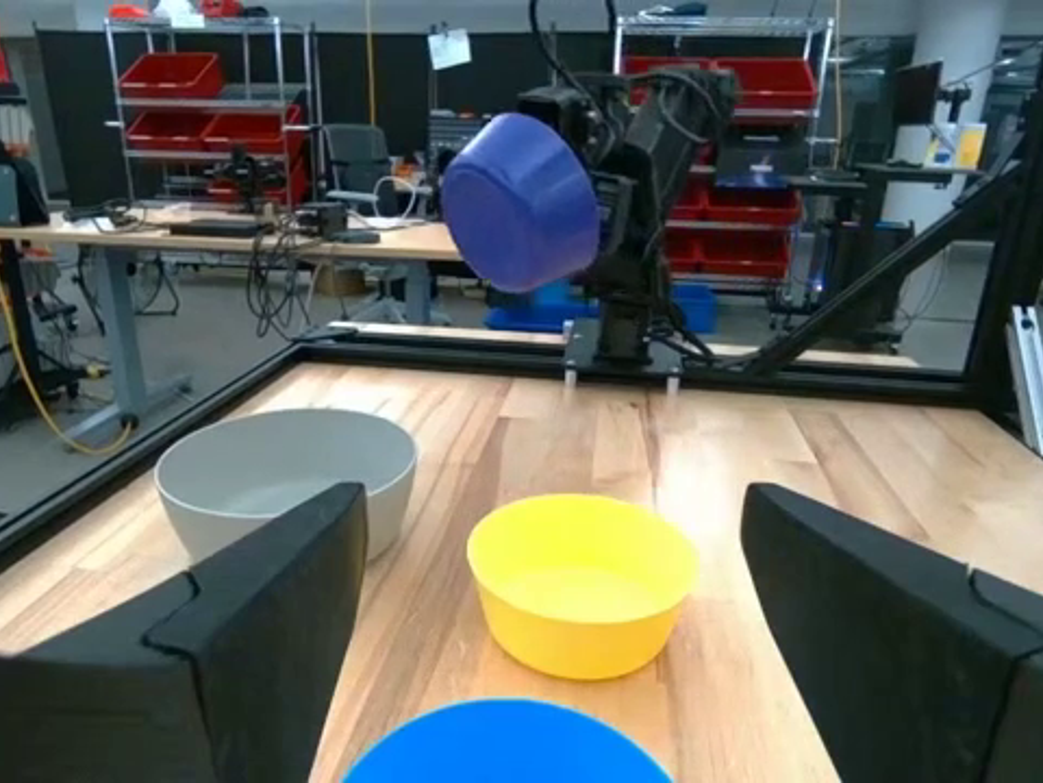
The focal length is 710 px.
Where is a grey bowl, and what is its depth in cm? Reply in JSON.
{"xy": [261, 460], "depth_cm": 48.7}
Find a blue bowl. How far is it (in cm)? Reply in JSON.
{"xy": [522, 740], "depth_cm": 26.1}
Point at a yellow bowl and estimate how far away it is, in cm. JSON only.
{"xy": [585, 566], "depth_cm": 41.7}
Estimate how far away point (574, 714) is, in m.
0.26
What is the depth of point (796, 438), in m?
0.63
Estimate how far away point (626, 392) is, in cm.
73.3
